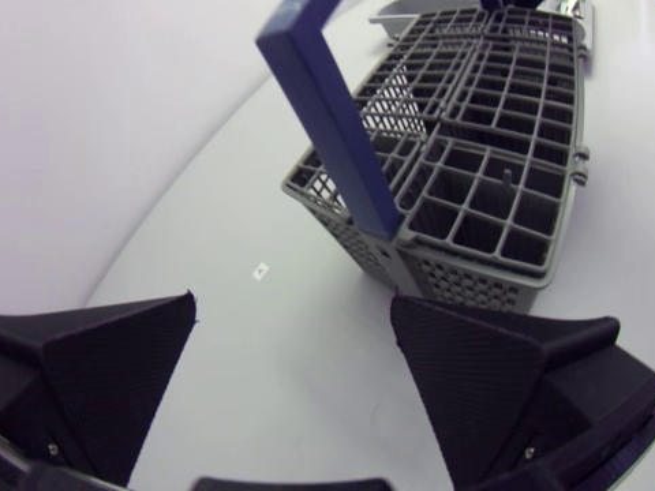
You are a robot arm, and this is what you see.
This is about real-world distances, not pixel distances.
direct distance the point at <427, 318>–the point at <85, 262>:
67 centimeters
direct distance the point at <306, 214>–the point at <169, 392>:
26 centimeters
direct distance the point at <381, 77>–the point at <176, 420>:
38 centimeters
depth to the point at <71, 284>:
49 centimeters
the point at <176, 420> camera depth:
27 centimeters
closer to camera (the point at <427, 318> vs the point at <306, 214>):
the point at <427, 318>
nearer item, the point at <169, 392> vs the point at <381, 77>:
the point at <381, 77>
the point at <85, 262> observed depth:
50 centimeters
